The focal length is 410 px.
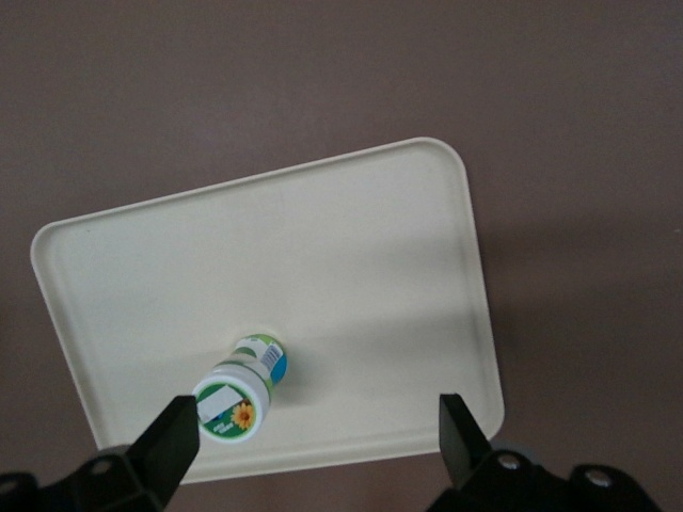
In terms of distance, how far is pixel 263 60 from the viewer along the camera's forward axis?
321mm

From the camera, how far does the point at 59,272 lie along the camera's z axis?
0.370 m

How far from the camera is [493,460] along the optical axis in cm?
9.6

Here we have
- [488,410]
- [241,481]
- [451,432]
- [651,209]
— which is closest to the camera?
[451,432]

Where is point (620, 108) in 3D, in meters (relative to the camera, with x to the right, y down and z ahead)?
(0.205, -0.111, 0.304)

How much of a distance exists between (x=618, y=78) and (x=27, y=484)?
15.30 inches

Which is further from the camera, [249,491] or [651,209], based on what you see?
[249,491]

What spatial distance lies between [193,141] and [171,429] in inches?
10.82

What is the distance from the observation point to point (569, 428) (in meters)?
0.355

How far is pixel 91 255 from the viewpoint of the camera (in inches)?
14.32

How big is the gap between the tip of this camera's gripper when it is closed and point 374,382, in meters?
0.216

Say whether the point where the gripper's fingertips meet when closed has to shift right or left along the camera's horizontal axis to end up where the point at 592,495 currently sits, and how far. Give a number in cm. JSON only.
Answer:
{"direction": "right", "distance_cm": 6.0}

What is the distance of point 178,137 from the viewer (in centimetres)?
33.8

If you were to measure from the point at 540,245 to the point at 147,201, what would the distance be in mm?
328

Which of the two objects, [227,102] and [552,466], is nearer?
[227,102]

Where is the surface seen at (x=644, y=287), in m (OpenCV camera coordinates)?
(0.239, 0.025, 0.327)

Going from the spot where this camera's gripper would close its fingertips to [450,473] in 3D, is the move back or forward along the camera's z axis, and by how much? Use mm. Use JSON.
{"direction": "back", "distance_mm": 33}

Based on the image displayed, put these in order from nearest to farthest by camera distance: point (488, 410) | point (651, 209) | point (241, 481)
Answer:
point (651, 209)
point (488, 410)
point (241, 481)

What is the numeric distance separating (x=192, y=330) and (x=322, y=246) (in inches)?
5.58

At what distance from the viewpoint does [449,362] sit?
13.78 inches

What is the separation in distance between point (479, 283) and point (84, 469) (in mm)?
295

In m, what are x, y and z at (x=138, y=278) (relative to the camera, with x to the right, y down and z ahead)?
(-0.185, 0.020, 0.363)

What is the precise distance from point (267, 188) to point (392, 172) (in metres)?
0.102

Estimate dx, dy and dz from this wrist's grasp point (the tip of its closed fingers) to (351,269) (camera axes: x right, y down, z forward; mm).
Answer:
(14, -43, 189)

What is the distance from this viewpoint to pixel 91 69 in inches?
13.19

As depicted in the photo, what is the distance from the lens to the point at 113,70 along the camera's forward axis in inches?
13.13

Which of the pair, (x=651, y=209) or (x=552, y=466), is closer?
(x=651, y=209)
